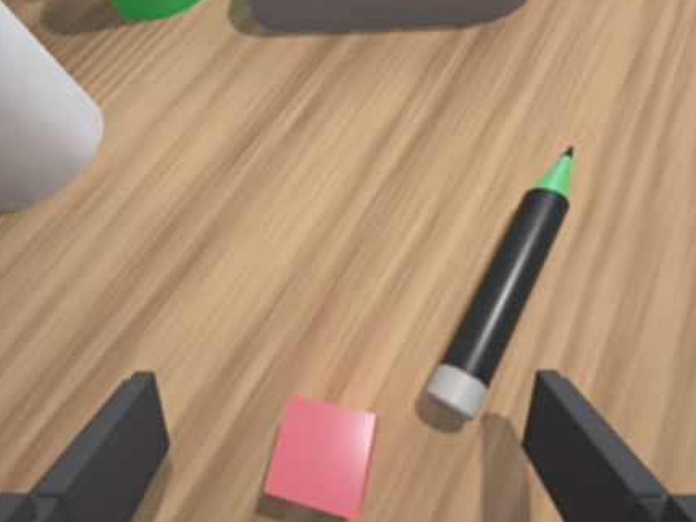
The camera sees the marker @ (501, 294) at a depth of 11.9 centimeters.
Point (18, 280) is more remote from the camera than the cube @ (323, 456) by 6.5 centimeters.
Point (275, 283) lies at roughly 14.7 centimeters from the camera.
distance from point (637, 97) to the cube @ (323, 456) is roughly 18.6 centimeters
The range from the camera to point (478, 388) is 11.0 centimeters.
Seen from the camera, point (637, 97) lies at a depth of 16.3 centimeters.
